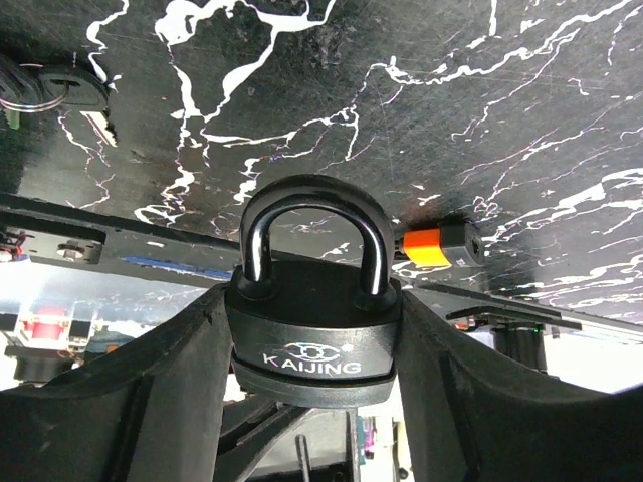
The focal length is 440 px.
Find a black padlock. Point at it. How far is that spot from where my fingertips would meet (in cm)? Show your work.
Where the fingertips would meet: pixel (312, 297), depth ≈ 14.9 cm
Black padlock: pixel (313, 310), depth ≈ 12.8 cm
Ahead = object depth - fingertip depth = 12.8 - 14.9 = -2.1 cm
Right of the fingertips ≈ 0.1 cm
Down from the fingertips ≈ 0.2 cm
Straight-line distance = sqrt(ahead^2 + right^2 + down^2) = sqrt((-2.1)^2 + 0.1^2 + 0.2^2) = 2.1 cm
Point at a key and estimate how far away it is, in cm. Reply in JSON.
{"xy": [86, 97], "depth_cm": 16.4}
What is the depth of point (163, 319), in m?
0.680
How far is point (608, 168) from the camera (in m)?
0.208
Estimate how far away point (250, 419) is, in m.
0.187
